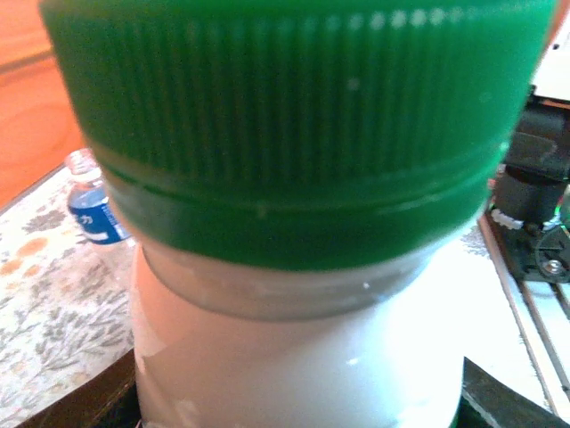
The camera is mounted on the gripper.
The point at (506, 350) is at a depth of 292 mm.
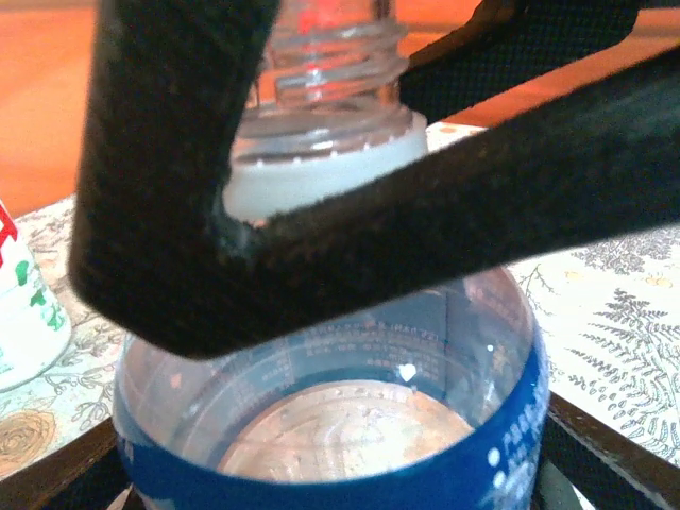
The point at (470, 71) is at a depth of 70 mm.
